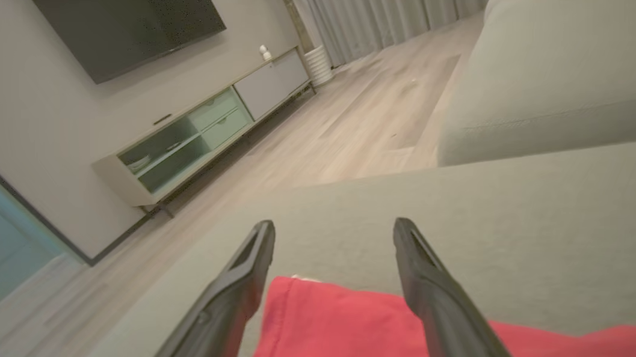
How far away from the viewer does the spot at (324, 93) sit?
303.7 cm.
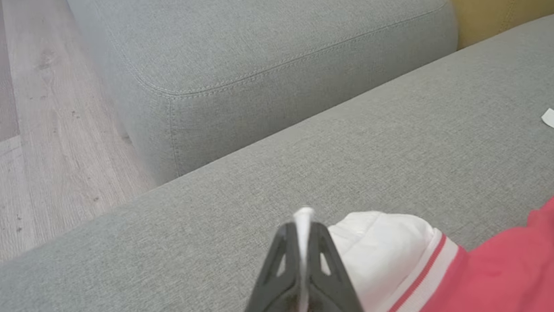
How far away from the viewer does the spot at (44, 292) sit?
21.2 cm.
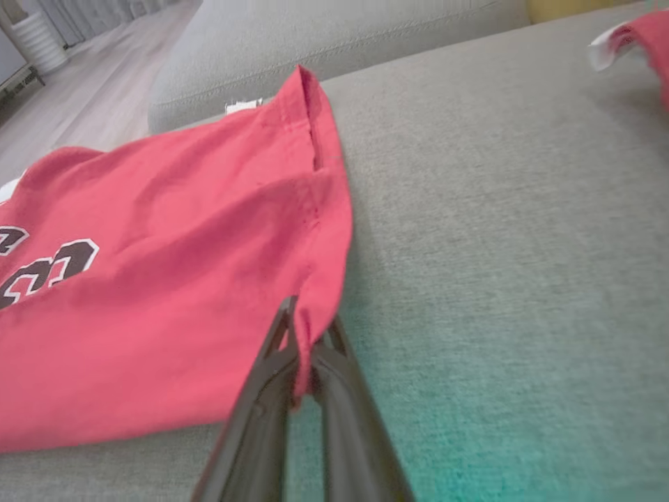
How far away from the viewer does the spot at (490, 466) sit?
9.5 cm.
